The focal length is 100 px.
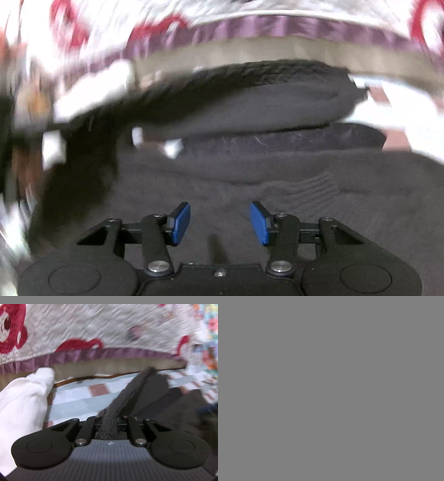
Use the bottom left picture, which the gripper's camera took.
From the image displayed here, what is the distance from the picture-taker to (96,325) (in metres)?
0.309

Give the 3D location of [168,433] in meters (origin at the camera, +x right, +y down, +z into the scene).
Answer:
(0.045, 0.034, 0.063)

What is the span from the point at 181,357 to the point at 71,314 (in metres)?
0.722

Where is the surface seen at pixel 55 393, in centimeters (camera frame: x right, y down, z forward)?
(-20.1, 1.5, 33.5)

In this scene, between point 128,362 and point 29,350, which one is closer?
point 29,350

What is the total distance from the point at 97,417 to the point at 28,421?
0.166 m

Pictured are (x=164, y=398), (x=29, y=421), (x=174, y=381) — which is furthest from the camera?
(x=174, y=381)

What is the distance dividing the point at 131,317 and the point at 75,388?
1.188 ft

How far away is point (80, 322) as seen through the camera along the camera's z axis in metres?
0.281

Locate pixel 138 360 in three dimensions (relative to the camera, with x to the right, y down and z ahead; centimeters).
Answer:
(13.9, -14.0, 48.1)

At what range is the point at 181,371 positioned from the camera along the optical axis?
25.31 inches

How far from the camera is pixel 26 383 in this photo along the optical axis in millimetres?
229

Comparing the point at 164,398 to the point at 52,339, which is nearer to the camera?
the point at 52,339

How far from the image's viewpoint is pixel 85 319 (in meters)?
0.283

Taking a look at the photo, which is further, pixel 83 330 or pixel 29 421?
pixel 83 330

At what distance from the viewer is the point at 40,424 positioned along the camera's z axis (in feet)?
0.600

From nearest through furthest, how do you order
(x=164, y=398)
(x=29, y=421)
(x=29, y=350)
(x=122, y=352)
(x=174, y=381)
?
1. (x=29, y=421)
2. (x=29, y=350)
3. (x=164, y=398)
4. (x=122, y=352)
5. (x=174, y=381)

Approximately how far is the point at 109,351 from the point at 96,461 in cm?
39.6

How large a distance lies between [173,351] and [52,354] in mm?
662

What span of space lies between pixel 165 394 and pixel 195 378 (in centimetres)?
52.5

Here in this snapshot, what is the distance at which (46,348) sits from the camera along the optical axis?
0.937 feet

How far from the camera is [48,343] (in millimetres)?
281

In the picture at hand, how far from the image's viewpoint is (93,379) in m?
0.426
